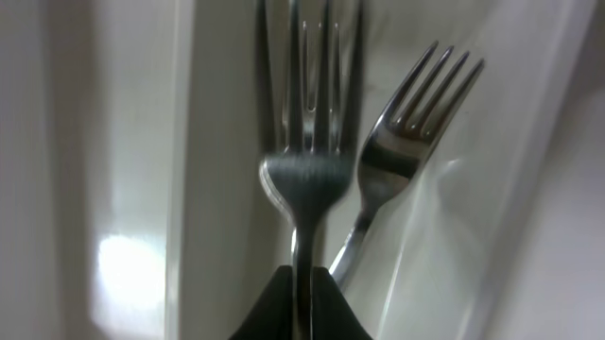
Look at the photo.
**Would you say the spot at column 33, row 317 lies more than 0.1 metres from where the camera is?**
yes

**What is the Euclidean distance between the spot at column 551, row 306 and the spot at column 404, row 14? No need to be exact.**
0.15 metres

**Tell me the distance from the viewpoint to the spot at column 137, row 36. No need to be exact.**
0.14 metres

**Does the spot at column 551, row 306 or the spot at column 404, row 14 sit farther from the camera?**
the spot at column 551, row 306

